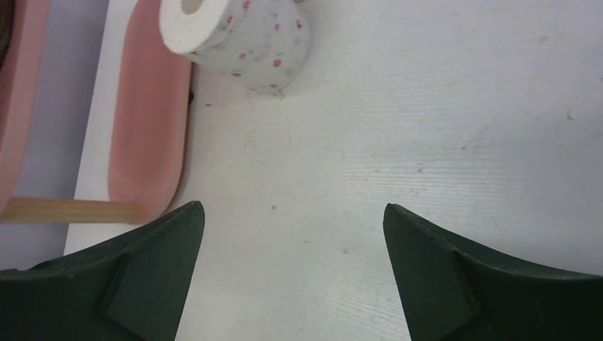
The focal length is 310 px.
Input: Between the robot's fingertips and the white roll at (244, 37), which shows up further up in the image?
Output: In the image, the white roll at (244, 37) appears further up.
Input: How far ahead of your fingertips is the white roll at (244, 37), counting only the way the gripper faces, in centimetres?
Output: Measured along the approach axis, the fingertips are short of the white roll at (244, 37) by 18.2 centimetres.
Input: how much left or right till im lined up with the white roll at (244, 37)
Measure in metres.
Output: The left-right offset of the white roll at (244, 37) with respect to the end effector is 0.045 metres to the left.
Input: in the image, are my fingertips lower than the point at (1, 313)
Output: No.
